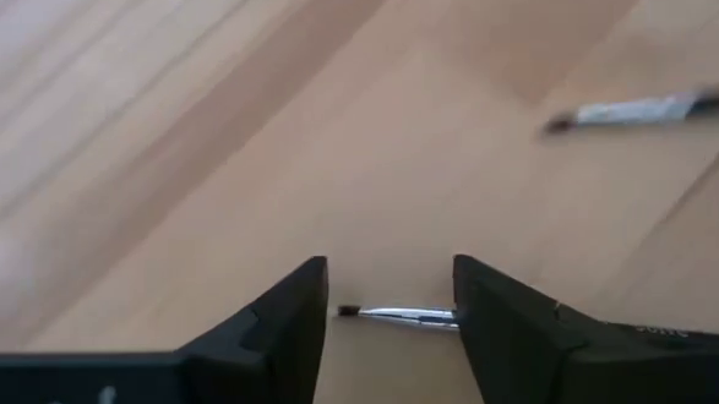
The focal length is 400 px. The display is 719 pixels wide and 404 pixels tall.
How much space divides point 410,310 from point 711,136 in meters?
0.091

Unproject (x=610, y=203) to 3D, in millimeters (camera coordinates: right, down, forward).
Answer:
(65, 0, 103)

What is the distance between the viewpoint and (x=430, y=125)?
0.385ft

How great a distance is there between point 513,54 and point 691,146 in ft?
0.174

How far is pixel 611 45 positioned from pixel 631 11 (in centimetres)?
1.3

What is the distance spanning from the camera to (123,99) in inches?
5.45

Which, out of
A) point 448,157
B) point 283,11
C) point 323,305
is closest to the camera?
point 323,305

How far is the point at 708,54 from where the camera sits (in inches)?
4.36

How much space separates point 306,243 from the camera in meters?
0.113

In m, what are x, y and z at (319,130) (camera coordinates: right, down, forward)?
(-0.012, -0.022, 0.123)

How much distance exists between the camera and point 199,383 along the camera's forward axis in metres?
0.035

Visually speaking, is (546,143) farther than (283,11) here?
No

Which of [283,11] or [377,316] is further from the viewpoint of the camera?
[283,11]

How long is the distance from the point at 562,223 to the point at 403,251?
0.042m

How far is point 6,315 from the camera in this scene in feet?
0.395

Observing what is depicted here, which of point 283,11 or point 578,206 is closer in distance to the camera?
point 578,206

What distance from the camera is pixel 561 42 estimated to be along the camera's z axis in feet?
0.390

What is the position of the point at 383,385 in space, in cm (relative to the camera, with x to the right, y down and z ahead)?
(0.6, 4.6, 9.9)

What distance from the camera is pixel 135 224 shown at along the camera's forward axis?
12.3 centimetres

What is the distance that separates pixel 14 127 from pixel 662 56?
215 mm

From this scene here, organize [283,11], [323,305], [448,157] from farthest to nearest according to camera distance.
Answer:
[283,11], [448,157], [323,305]

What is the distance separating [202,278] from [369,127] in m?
0.066

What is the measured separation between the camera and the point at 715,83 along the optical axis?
10.8cm
